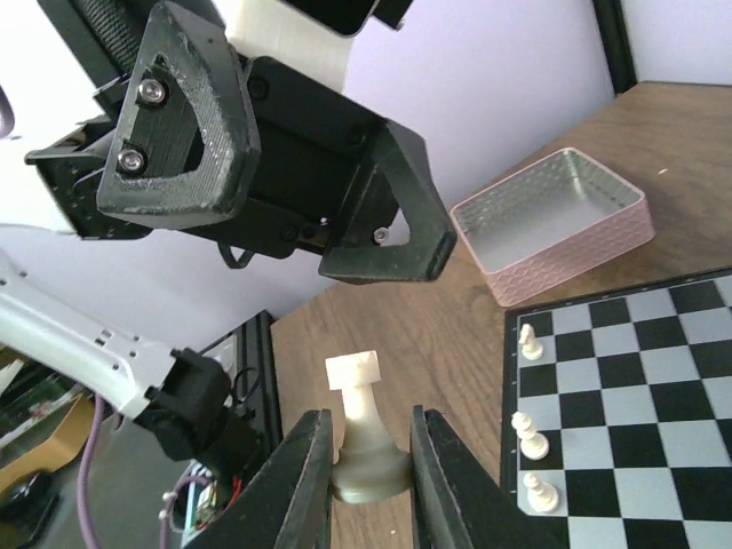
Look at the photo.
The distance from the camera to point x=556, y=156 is 569 millimeters.
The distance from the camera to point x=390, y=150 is 156 millimeters.
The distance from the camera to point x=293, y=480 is 63 millimeters.
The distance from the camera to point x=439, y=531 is 64 millimeters.
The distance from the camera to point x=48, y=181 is 254 millimeters.
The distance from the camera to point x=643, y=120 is 615 millimeters.
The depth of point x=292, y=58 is 161 millimeters.
